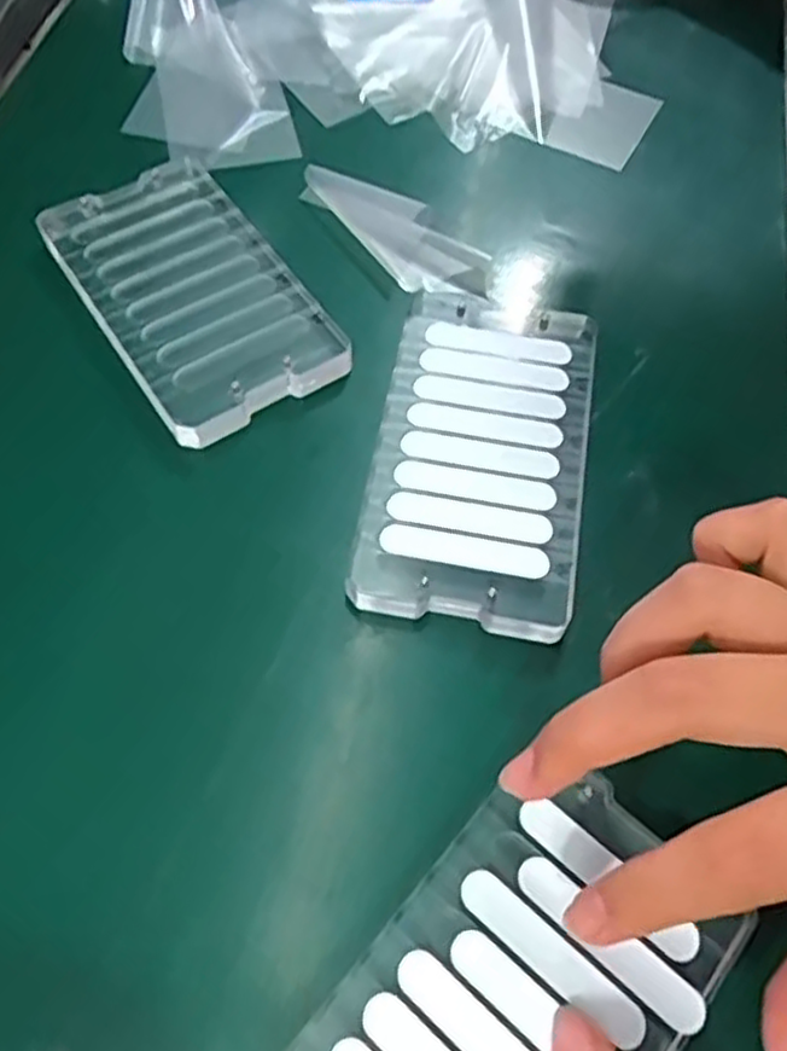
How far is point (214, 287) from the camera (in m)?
0.303
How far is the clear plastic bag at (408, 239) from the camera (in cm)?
32.9
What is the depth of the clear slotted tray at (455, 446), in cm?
27.6
